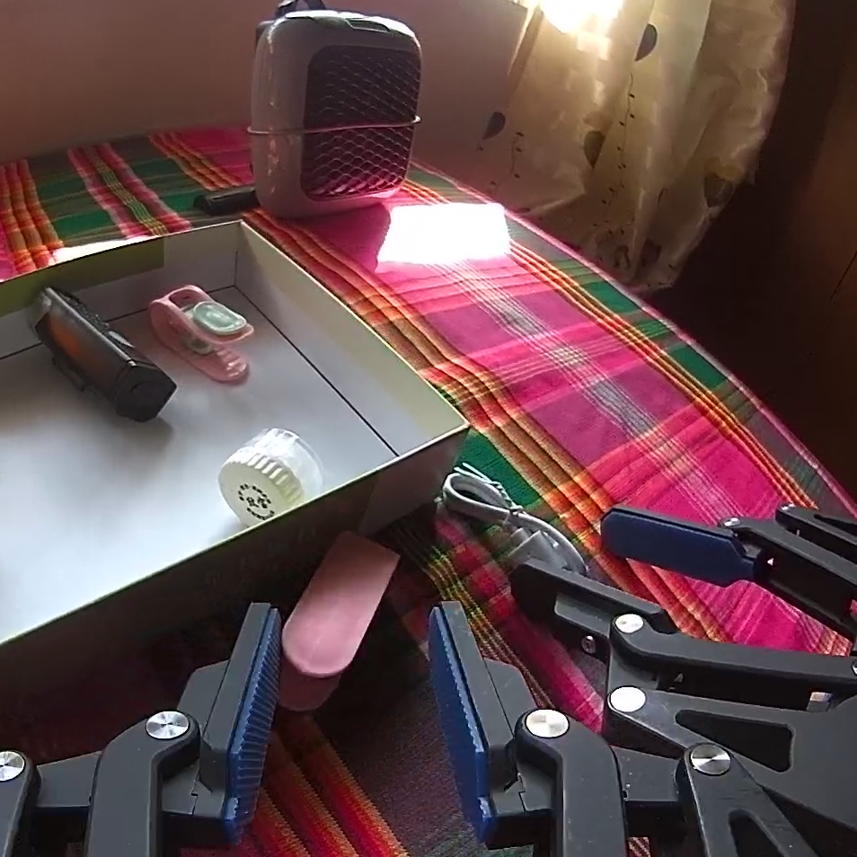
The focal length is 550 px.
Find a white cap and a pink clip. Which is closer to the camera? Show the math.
White cap: at (275, 469), depth ≈ 14.6 cm
Pink clip: at (190, 322), depth ≈ 19.5 cm
Compare the depths: 14.6 < 19.5
Answer: white cap
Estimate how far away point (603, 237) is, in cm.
67.8
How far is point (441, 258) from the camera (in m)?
0.313
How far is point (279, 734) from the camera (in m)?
0.129
